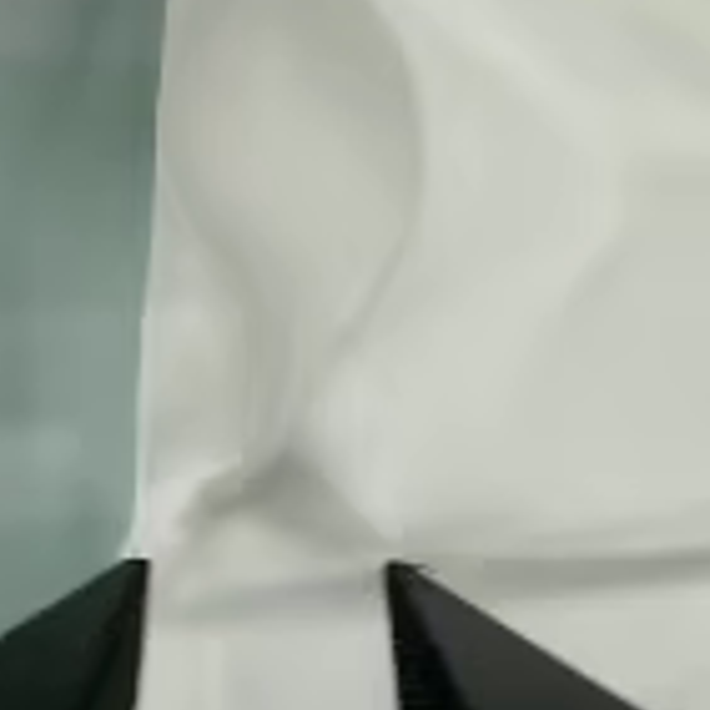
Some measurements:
Would the point at (400, 214) be farther from the viewpoint than the point at (27, 163)?
Answer: yes
Would the point at (62, 254) be farther from the viewpoint than the point at (556, 581)?
Answer: no
Would the point at (581, 309) be farther from the viewpoint than the point at (7, 601)?
Answer: yes
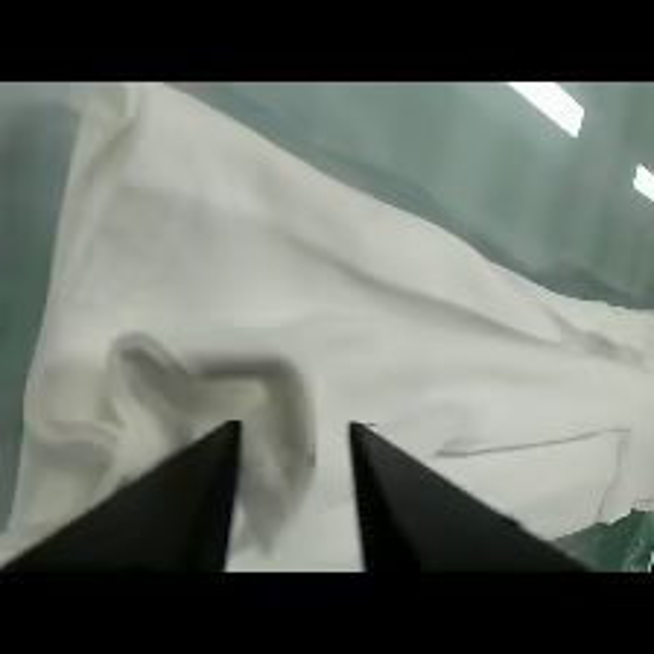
Would the point at (497, 208) be farther from the viewpoint than the point at (77, 217)?
Answer: yes
Would the point at (389, 138) be farther from the viewpoint than the point at (541, 164)?
Answer: no
Would the point at (503, 246) be farther from the viewpoint than the point at (48, 214)?
Answer: yes
